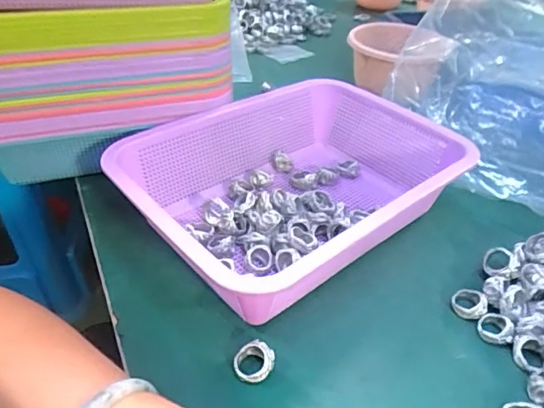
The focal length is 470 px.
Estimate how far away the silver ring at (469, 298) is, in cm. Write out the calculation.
Opposite edges: (450, 304), (488, 304)
True span ≈ 3.1 cm
Apparent span = 488 - 450 = 38 px
Distance = focal length · true span / apparent span = 470 · 3.1 / 38 = 38.3 cm
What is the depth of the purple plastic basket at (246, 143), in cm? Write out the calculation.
Opposite edges: (221, 299), (462, 135)
True span ≈ 27.8 cm
Apparent span = √((462 - 221)² + (299 - 135)²) = 292 px
Distance = focal length · true span / apparent span = 470 · 27.8 / 292 = 44.7 cm
